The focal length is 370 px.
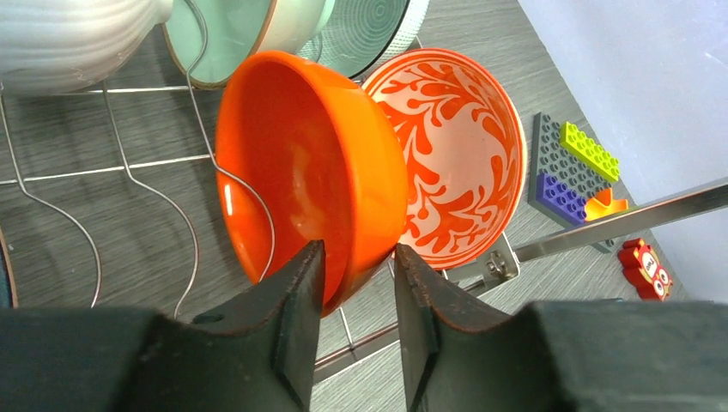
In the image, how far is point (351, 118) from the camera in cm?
12.1

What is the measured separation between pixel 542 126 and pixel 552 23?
192 mm

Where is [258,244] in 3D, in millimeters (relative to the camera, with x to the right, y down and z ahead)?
(-54, 19, 193)

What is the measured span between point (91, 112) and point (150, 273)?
10.0 centimetres

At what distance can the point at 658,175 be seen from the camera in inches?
18.89

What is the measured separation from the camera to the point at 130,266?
0.20 meters

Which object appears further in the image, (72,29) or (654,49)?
(654,49)

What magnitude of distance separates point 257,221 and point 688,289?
0.60 meters

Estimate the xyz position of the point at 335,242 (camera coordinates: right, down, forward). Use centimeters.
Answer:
(-1.3, 1.6, 17.3)

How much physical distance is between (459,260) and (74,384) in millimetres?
175

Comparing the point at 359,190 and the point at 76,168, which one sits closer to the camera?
the point at 359,190

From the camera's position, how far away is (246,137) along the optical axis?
18.3cm

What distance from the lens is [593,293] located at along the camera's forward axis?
0.39 m

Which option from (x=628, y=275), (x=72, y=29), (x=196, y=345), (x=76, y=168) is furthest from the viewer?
(x=628, y=275)

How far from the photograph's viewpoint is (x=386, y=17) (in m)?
0.21

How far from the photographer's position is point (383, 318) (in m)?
0.26

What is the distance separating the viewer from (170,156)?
22.3 centimetres

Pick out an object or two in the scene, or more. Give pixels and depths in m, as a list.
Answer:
- orange bowl (309, 163): 0.181 m
- red-and-white patterned bowl (464, 163): 0.225 m
